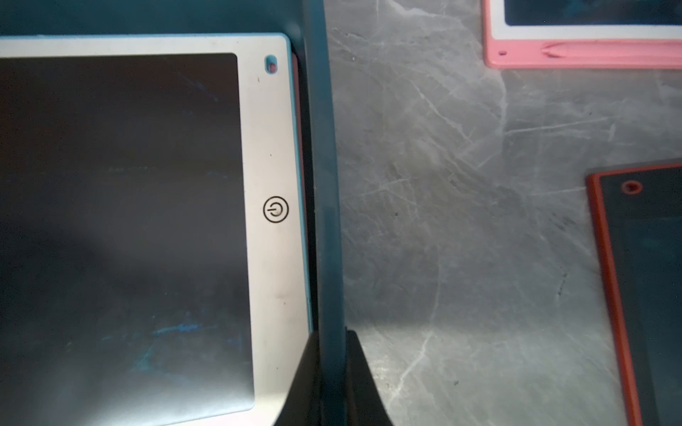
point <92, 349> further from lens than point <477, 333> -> no
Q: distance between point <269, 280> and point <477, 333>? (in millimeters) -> 125 mm
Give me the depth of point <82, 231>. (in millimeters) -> 111 mm
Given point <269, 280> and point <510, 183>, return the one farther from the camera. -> point <510, 183>
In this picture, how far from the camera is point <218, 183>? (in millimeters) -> 117 mm
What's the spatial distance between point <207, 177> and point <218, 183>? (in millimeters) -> 6 mm
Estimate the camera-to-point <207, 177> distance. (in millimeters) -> 117 mm
